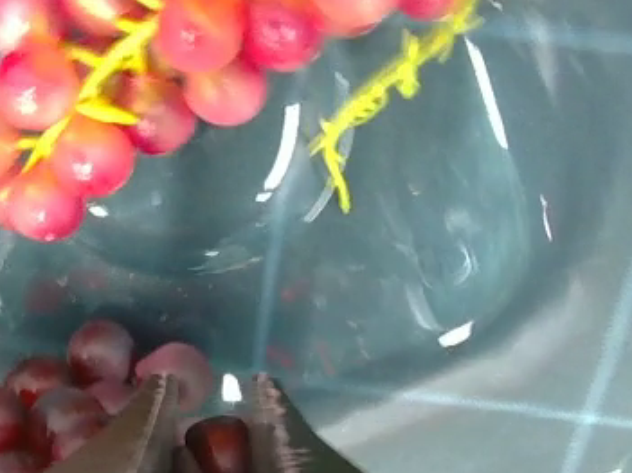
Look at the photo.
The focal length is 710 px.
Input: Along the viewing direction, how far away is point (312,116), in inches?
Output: I'd say 7.7 inches.
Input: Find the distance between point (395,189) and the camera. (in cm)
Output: Somewhere near 20.4 centimeters.
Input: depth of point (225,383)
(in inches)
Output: Around 8.7 inches.
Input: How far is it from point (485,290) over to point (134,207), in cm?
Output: It's about 10.6 centimeters.
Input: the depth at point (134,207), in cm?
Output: I'd estimate 20.2 centimeters.
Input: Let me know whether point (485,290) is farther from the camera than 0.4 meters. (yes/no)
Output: No
